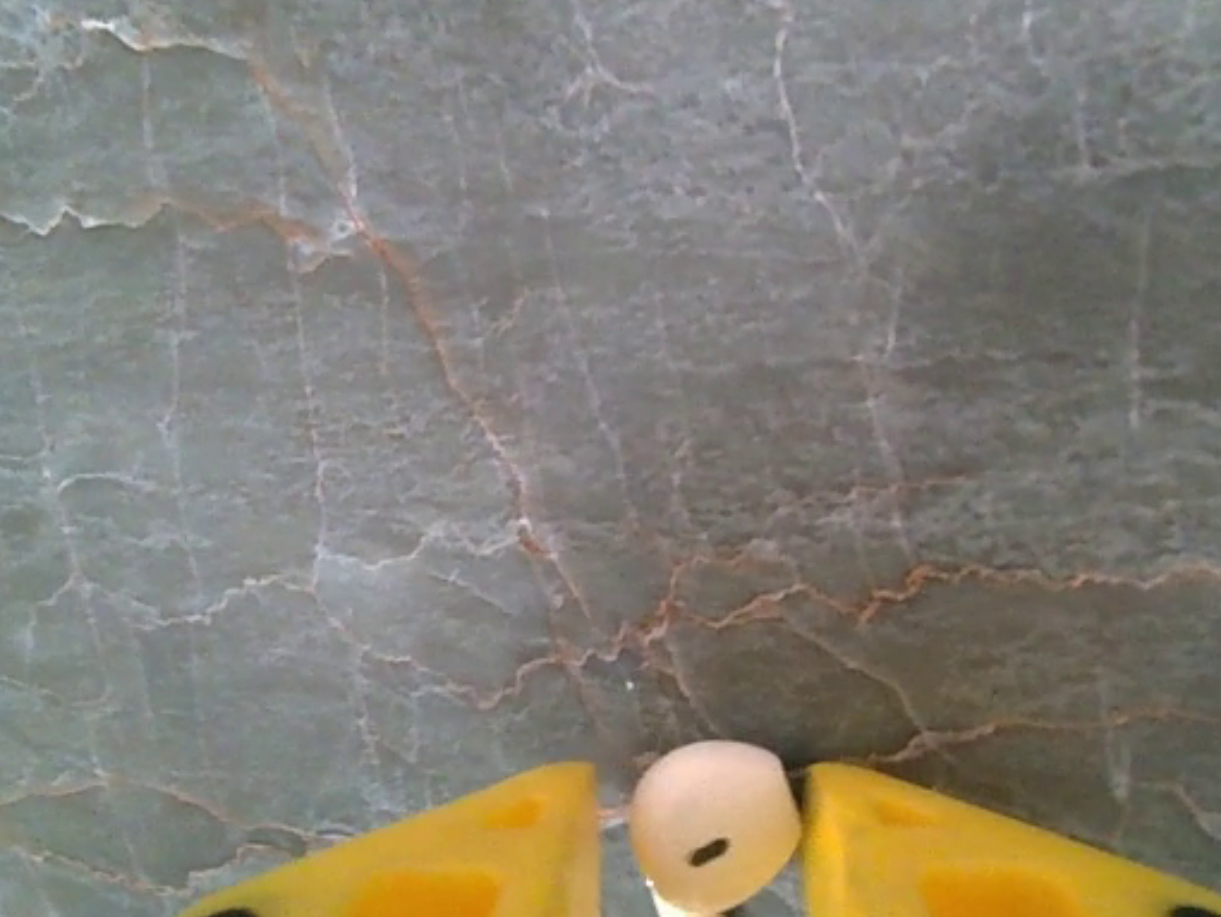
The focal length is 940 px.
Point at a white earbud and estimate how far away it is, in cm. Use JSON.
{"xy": [714, 832], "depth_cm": 8.7}
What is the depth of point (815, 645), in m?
0.089
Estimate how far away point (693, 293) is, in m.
0.085
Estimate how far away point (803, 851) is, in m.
0.095
